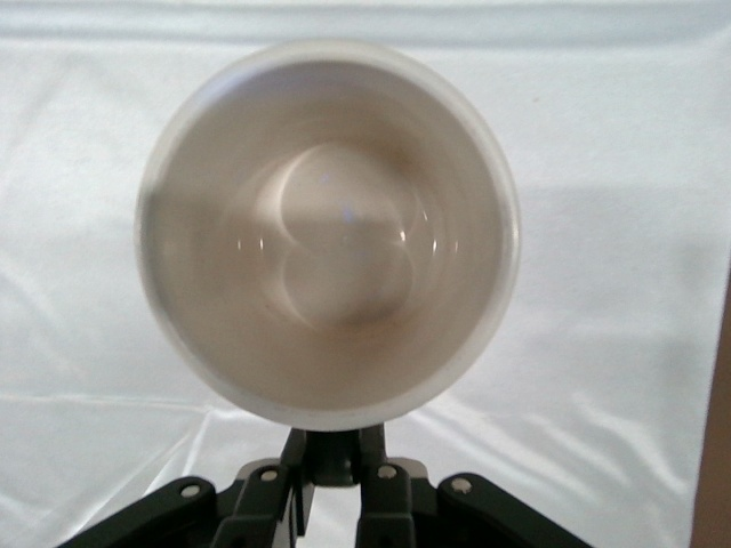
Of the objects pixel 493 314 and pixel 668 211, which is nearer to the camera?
pixel 493 314

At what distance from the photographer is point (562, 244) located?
0.298 meters

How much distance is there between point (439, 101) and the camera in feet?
0.748

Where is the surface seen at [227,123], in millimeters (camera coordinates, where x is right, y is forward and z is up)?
(-43, 136, 47)

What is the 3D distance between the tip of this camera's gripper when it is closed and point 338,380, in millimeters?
30

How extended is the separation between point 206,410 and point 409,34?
1.031ft

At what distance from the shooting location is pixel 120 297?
34.6cm

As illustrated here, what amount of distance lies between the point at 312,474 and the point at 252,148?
0.352 feet

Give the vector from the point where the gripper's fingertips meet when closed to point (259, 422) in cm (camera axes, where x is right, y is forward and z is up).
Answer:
(-7.3, 17.6, -5.4)

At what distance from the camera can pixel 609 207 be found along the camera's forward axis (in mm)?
292

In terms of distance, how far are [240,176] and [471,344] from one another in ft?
0.341

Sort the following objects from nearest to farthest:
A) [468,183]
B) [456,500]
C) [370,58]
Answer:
[456,500] → [468,183] → [370,58]

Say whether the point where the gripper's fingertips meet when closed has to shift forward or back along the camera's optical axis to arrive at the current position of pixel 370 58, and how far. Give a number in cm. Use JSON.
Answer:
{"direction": "forward", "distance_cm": 6.8}

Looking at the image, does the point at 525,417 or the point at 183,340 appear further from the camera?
the point at 525,417

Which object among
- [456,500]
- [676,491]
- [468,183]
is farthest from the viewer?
[676,491]

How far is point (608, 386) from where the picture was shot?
30.3 centimetres

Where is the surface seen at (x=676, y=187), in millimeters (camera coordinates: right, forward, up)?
(201, 285, 57)

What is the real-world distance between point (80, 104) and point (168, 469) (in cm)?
29.4

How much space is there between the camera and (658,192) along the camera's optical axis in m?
0.287

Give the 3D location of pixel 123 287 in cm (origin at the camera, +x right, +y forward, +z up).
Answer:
(-19.2, 34.4, -0.9)

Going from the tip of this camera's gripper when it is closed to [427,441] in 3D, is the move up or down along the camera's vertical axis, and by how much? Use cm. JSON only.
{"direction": "down", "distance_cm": 6.2}

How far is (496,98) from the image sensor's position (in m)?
0.295

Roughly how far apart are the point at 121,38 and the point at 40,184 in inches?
5.12

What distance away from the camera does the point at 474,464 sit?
321mm

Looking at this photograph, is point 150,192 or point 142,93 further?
point 142,93

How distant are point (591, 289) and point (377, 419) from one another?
225mm

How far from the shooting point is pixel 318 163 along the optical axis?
0.173 meters
